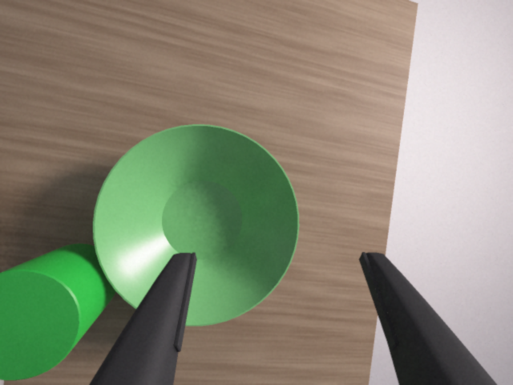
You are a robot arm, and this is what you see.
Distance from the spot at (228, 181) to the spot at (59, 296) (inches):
5.2in
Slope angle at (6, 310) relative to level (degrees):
0°
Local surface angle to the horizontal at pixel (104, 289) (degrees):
90°
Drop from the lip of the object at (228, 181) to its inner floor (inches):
1.4in
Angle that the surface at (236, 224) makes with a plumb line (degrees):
90°
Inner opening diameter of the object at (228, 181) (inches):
5.6in
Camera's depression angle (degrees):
78°
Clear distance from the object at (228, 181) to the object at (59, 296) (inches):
0.2in
